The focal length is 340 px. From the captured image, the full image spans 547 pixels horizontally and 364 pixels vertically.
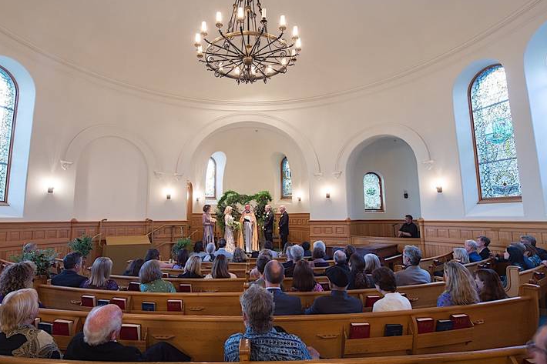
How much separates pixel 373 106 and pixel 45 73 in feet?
29.6

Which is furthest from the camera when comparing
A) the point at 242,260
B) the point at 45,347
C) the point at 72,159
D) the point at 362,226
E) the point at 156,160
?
the point at 362,226

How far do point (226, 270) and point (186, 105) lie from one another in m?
8.00

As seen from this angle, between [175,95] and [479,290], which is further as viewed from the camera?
[175,95]

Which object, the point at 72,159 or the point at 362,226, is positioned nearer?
the point at 72,159

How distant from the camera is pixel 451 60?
29.2 ft

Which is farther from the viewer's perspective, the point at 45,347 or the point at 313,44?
the point at 313,44

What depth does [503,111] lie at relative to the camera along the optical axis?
8261mm

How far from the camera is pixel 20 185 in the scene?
7.57 m

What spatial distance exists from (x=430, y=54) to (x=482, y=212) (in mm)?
4211

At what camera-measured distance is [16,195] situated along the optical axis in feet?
24.8

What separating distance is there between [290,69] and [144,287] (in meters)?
8.37

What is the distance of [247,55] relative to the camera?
5140 mm

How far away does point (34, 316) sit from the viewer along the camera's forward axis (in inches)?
80.8

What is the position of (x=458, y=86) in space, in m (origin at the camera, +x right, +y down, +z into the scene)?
(4.65, -2.42, 8.93)

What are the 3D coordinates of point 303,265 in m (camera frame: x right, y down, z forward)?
(0.31, 0.87, 3.62)

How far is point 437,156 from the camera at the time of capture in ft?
30.5

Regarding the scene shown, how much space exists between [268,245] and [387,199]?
205 inches

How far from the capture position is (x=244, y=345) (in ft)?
5.31

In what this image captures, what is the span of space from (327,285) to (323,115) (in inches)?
305

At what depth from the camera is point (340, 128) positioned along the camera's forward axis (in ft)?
36.5

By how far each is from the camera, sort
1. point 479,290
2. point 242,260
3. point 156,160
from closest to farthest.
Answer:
point 479,290 < point 242,260 < point 156,160

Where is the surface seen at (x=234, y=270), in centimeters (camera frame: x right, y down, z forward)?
(-70, 156, 603)
